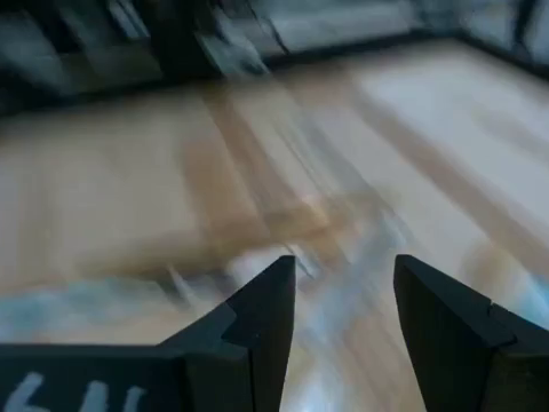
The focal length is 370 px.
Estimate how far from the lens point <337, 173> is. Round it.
30 centimeters
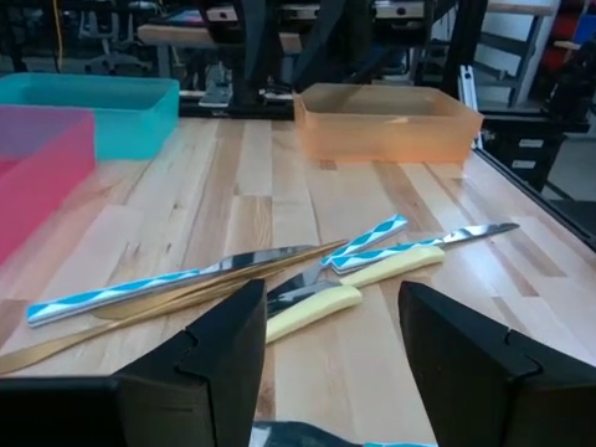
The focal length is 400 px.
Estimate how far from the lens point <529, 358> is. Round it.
6 centimeters
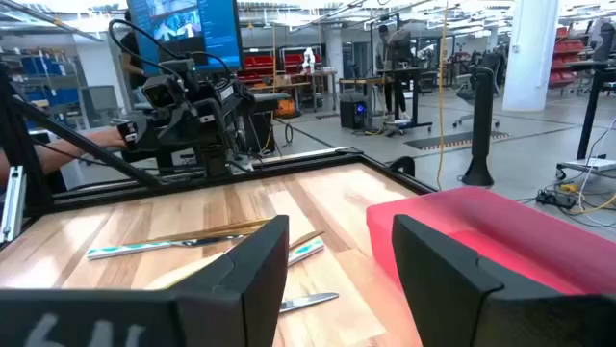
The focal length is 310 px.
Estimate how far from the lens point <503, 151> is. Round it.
364 centimeters
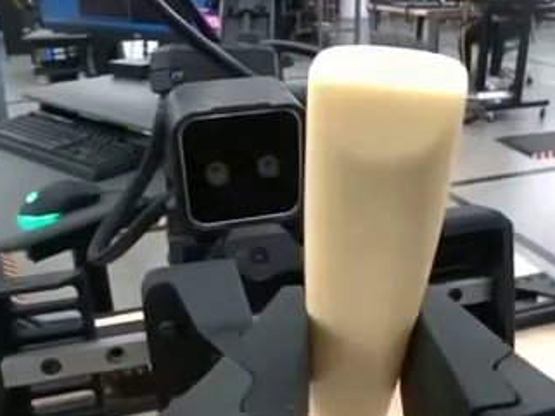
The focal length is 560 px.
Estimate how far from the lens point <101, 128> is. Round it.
114 centimeters
